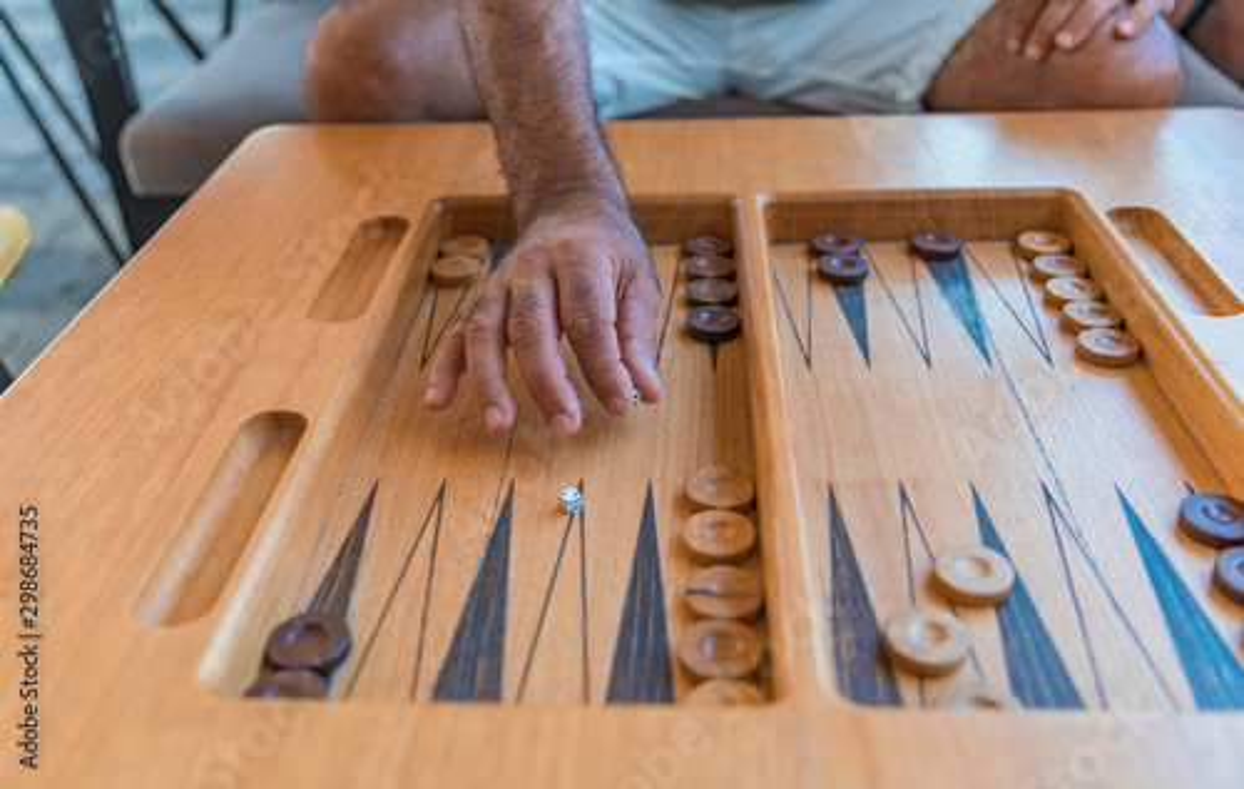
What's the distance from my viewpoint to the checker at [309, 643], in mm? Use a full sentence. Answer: The z-distance from the camera to the checker at [309, 643] is 629 mm.
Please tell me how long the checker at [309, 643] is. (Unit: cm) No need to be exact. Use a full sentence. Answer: At full length, the checker at [309, 643] measures close to 3 cm.
